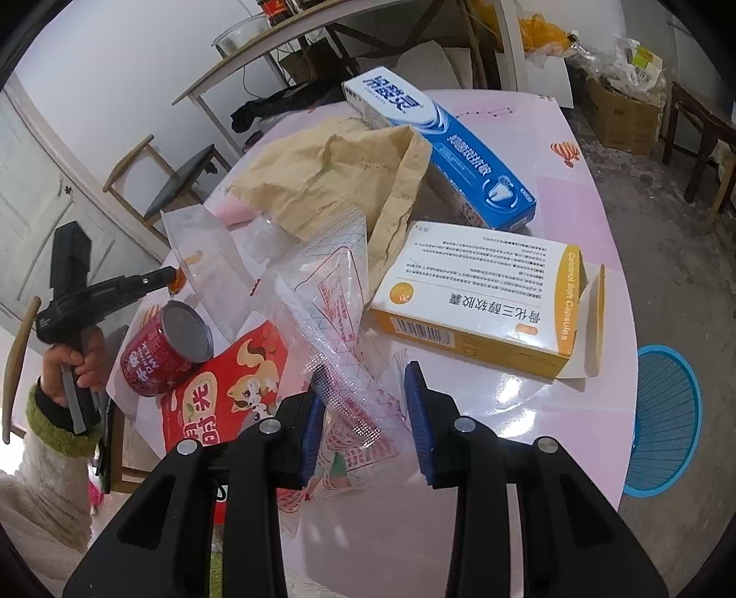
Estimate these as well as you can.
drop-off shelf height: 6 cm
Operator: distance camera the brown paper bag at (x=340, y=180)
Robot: 20 centimetres
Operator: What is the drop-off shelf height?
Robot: 6 cm
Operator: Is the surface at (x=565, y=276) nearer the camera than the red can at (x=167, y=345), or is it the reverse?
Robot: the surface at (x=565, y=276)
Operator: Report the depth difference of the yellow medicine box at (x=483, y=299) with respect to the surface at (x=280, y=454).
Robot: 7 centimetres
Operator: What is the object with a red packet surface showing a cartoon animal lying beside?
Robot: A red can
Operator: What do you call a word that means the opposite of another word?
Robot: A word that means the opposite of another word is called an antonym.
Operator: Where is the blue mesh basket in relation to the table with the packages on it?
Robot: The blue mesh basket is on the floor next to the table.
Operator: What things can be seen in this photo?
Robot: There is a table with boxes, a paper bag, a can, clear plastic and a red packet, along with chairs, a basket and a person's hand holding a black gripper.
